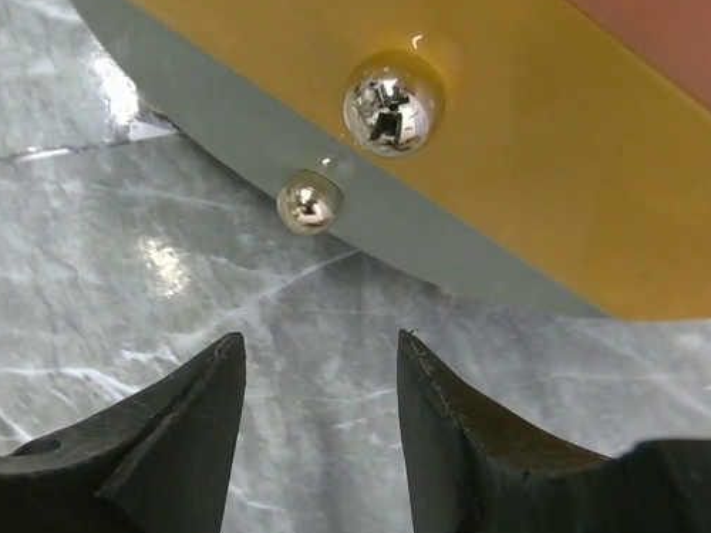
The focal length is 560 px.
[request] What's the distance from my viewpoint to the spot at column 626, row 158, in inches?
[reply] 4.7 inches
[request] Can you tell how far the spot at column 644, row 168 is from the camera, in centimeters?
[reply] 11.9 centimeters
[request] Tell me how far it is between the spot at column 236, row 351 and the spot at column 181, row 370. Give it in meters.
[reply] 0.023 meters
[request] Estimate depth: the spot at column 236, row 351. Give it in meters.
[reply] 0.137 meters
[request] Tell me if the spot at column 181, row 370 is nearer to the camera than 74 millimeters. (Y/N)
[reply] N
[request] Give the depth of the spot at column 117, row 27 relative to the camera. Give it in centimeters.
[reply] 16.3 centimeters
